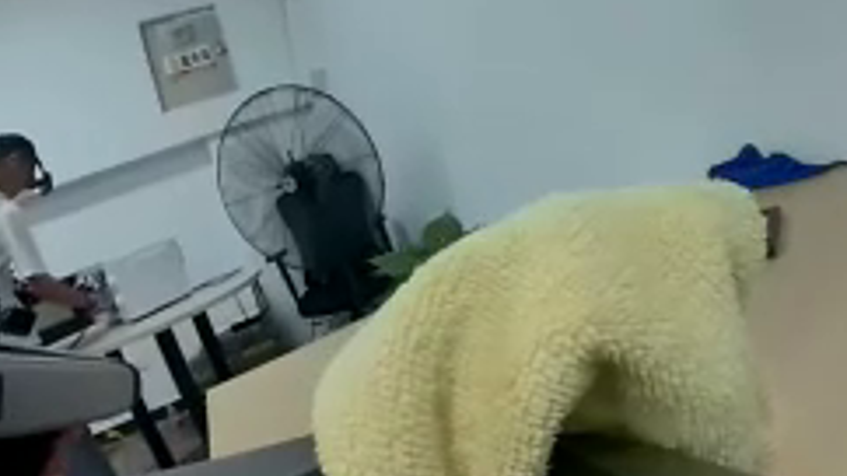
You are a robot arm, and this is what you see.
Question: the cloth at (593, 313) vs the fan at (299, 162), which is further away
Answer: The fan

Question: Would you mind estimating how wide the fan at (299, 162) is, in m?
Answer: 0.729m

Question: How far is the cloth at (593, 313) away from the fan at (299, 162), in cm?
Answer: 231.1cm

